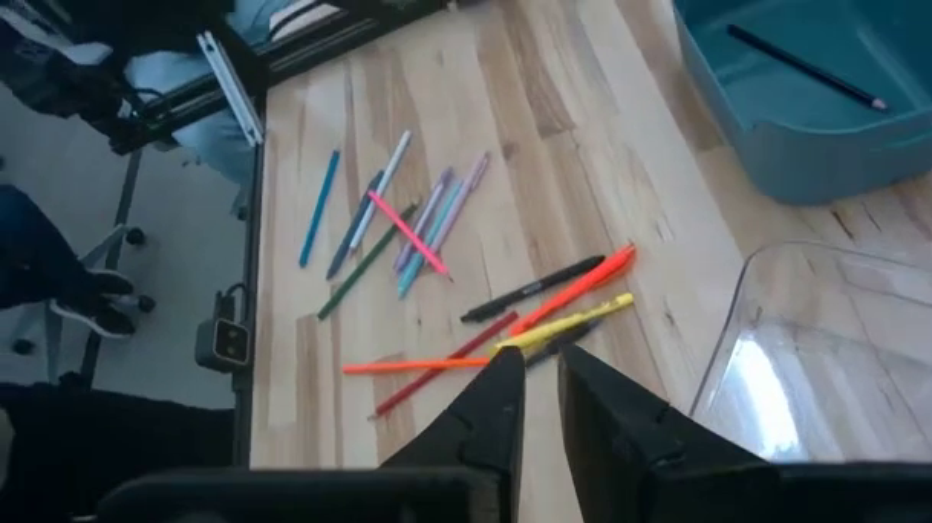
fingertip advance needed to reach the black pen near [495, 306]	32.9 cm
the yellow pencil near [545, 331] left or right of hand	right
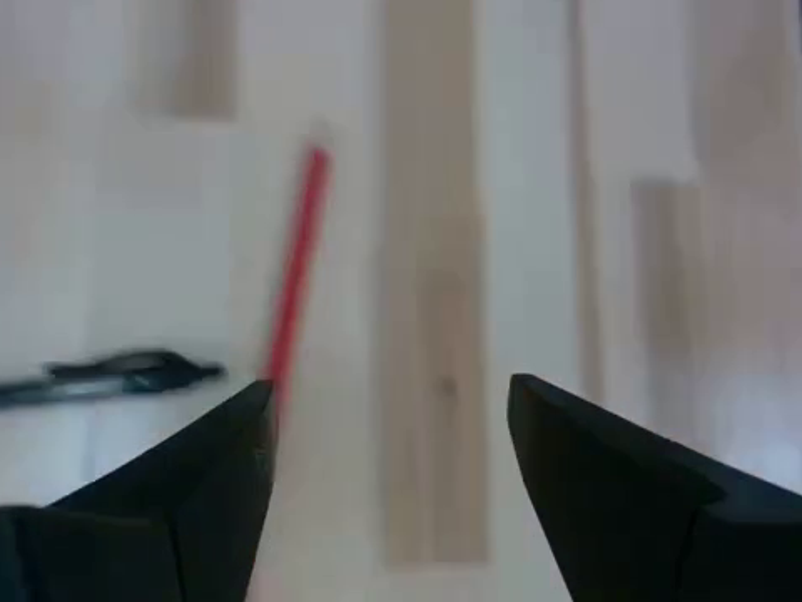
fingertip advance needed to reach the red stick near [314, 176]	10.0 cm
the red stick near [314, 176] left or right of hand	left
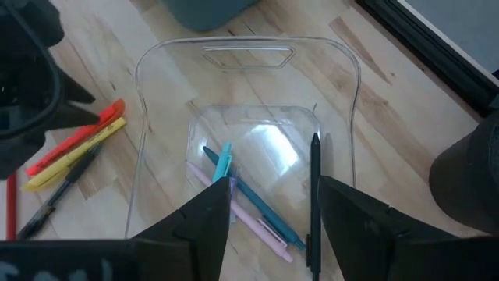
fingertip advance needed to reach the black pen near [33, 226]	13.0 cm
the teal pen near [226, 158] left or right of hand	left
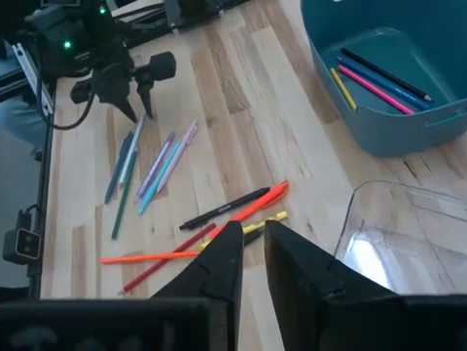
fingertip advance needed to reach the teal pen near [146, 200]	36.6 cm
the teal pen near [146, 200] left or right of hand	left
